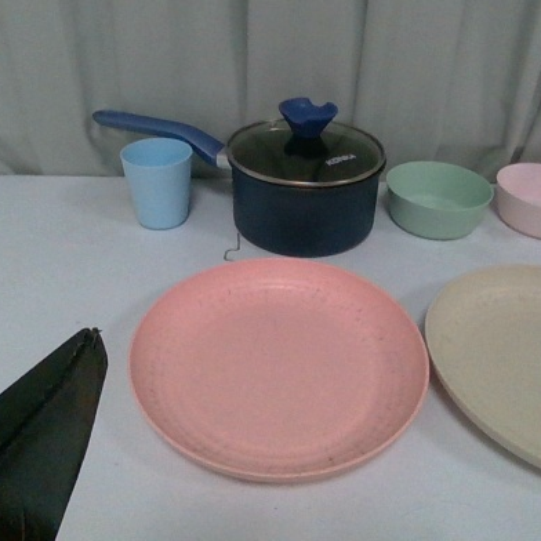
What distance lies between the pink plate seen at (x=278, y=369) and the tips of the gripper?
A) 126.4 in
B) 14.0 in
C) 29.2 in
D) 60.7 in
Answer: B
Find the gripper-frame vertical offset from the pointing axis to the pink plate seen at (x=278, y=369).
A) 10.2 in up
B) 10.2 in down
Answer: B
